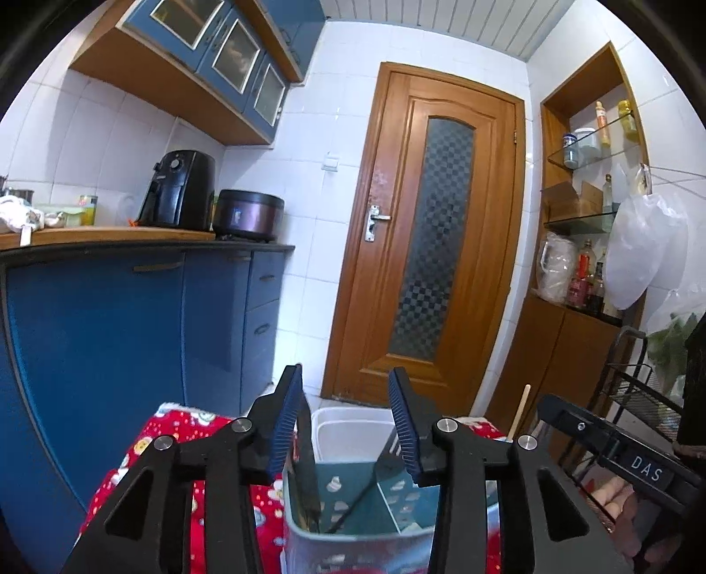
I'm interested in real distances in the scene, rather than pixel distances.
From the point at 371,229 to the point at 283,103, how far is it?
886mm

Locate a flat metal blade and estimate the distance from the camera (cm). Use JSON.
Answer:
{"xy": [305, 464], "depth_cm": 13.6}

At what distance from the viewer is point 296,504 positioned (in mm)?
118

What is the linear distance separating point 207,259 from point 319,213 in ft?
2.446

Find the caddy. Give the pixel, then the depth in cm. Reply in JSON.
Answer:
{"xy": [353, 508], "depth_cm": 16.2}

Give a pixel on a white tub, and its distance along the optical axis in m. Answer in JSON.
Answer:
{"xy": [349, 428], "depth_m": 0.308}

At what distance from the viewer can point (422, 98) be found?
112.0cm

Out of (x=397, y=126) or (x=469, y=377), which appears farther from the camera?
(x=469, y=377)

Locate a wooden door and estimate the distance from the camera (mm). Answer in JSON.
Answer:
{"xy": [433, 247], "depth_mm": 1272}

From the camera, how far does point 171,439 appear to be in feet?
0.210

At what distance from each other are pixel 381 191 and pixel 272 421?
1.310 m

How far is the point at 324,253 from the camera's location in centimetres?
133.1

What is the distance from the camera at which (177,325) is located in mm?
591

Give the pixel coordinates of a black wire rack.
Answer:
[640, 398]

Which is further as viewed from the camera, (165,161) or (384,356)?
(384,356)

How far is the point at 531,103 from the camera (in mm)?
1018

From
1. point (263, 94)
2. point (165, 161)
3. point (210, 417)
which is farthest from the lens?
point (263, 94)

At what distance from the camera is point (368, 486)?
0.535 feet

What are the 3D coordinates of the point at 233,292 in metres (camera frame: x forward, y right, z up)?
(0.869, -0.388, 0.036)

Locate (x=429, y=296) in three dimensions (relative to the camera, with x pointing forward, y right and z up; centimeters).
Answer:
(131.7, 40.5, 2.9)

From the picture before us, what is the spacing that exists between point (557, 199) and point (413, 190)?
28.08 inches

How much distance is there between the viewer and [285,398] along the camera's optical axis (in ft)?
0.314
